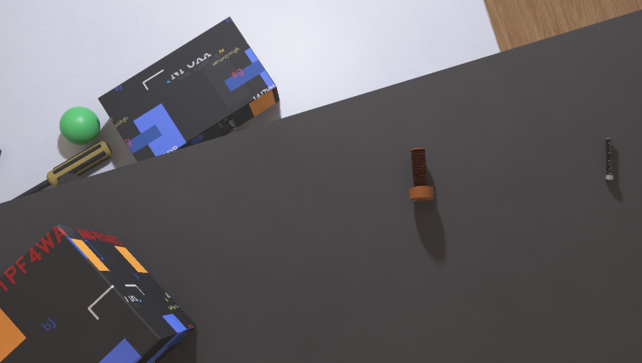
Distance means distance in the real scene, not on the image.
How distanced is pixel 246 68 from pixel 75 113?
192mm

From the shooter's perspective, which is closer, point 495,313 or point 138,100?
point 495,313

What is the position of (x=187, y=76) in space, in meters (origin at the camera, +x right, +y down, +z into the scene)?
(-0.142, -0.111, 0.721)

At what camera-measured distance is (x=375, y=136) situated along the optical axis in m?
0.367

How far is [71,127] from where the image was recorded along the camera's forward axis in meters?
0.732

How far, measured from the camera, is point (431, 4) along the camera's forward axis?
2.606ft

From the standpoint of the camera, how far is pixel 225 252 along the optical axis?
0.358 m

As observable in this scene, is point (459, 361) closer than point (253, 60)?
Yes

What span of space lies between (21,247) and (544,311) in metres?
0.276

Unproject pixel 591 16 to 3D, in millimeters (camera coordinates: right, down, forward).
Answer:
(672, -410, 1688)

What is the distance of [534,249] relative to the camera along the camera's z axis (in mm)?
358

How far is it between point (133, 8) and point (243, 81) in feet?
0.600

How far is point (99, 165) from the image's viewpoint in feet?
2.520

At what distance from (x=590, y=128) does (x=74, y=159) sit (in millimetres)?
564

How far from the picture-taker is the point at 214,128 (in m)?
0.725

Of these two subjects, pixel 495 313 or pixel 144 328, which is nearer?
pixel 144 328

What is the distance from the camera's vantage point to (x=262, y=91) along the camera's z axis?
71.8 cm

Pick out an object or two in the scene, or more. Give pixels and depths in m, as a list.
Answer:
- bolt (419,177): 0.354 m
